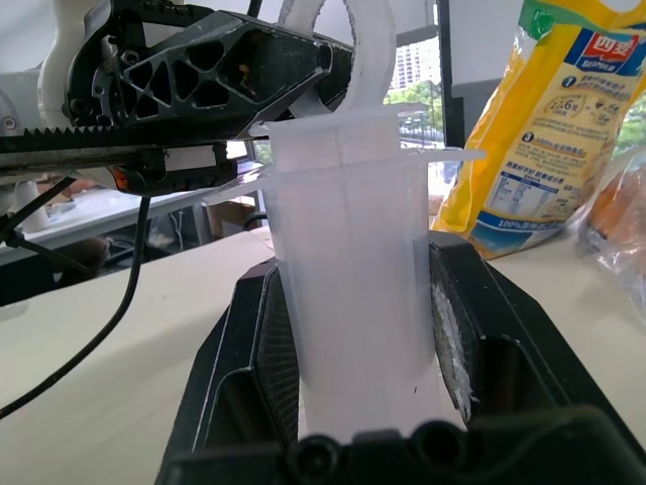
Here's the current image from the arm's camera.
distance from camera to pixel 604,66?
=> 11.9 inches
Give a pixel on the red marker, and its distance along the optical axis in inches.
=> no red marker in view
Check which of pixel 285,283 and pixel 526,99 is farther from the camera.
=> pixel 526,99
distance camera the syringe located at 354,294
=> 3.2 inches
